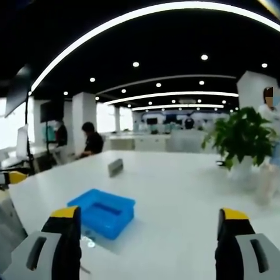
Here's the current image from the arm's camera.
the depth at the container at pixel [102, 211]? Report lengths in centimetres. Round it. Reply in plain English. The container at pixel [102, 211] lies at roughly 32 centimetres from the camera.
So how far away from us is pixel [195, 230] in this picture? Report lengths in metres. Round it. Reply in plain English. In this image, the depth of pixel [195, 230] is roughly 0.22 metres.
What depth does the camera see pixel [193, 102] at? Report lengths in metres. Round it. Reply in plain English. The depth of pixel [193, 102] is 4.56 metres.
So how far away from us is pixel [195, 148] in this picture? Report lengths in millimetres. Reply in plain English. Pixel [195, 148] is at a depth of 1535 millimetres.
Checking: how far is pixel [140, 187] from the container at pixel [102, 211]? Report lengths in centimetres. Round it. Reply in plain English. Straight-line distance, pixel [140, 187] to the container at pixel [102, 211]: 21 centimetres.
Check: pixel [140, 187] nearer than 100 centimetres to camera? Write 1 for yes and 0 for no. 1
